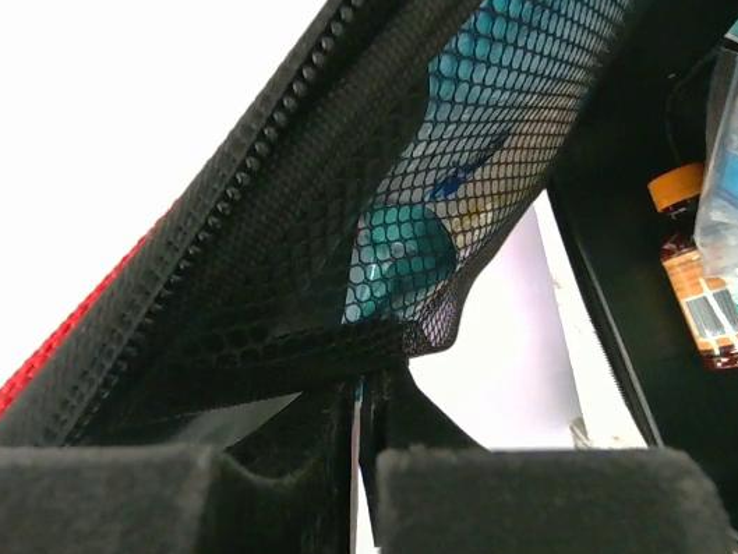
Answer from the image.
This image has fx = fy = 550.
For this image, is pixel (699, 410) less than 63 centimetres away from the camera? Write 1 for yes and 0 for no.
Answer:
1
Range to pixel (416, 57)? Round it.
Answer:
In this image, the depth of pixel (416, 57) is roughly 8 centimetres.
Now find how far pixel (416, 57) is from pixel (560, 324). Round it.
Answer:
The straight-line distance between pixel (560, 324) and pixel (416, 57) is 63 centimetres.
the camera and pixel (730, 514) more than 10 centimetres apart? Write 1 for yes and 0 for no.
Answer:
1
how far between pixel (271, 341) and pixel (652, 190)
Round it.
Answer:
Pixel (271, 341) and pixel (652, 190) sit about 25 centimetres from each other.
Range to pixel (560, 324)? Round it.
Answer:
From where the picture was taken, pixel (560, 324) is about 66 centimetres away.
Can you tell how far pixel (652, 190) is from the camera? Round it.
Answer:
Pixel (652, 190) lies at roughly 28 centimetres from the camera.
